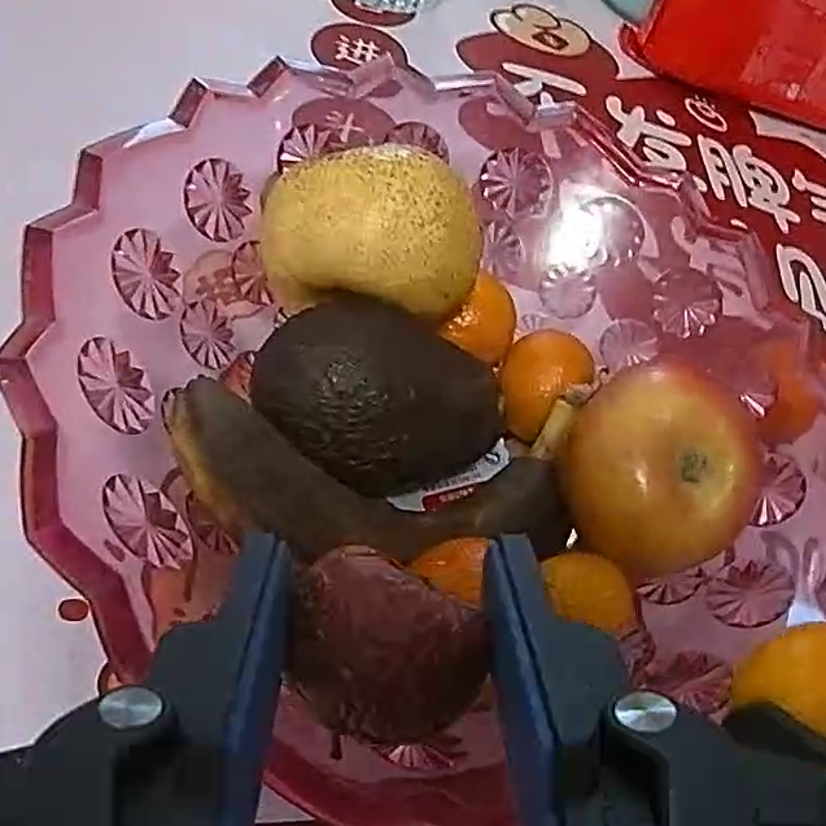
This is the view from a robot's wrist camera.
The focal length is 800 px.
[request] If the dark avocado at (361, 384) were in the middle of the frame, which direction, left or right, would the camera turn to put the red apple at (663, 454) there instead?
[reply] right
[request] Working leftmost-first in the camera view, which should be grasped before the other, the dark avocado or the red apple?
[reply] the dark avocado
